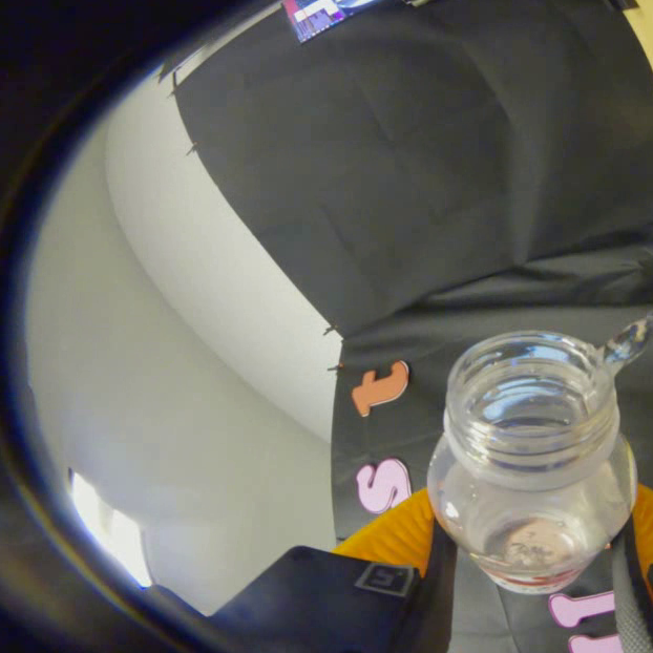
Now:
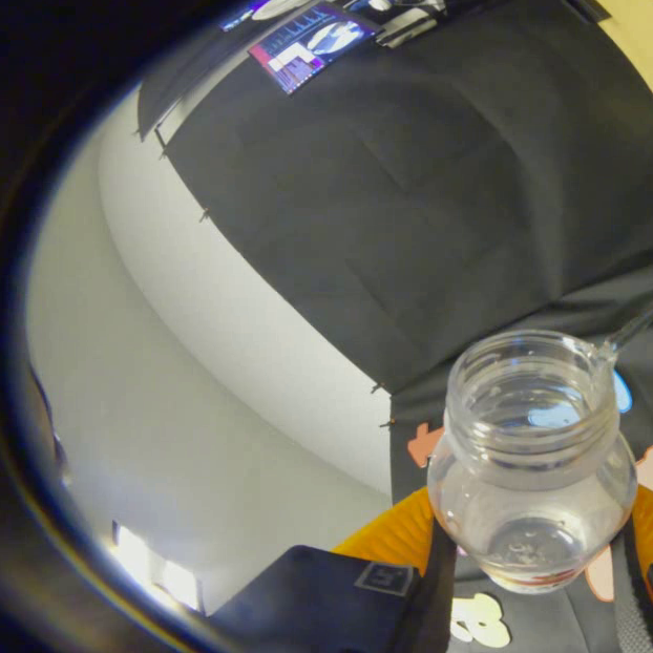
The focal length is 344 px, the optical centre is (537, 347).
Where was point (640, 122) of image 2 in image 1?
[644, 108]
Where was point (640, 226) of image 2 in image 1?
[618, 207]
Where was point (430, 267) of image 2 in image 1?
[401, 218]
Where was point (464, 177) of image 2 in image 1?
[452, 135]
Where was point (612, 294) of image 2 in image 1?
[576, 268]
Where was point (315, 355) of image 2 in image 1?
[275, 295]
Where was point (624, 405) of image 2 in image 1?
hidden
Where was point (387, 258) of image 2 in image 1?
[360, 205]
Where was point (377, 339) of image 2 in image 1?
[337, 285]
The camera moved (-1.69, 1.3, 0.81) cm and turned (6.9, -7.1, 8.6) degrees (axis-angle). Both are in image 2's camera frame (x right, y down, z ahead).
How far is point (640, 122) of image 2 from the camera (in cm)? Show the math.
Match in image 1: (644, 108)
Lens distortion: too large to triangulate
Depth ≈ 70.2 cm
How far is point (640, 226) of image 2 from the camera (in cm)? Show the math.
Match in image 1: (618, 207)
Lens distortion: too large to triangulate
Depth ≈ 95.0 cm
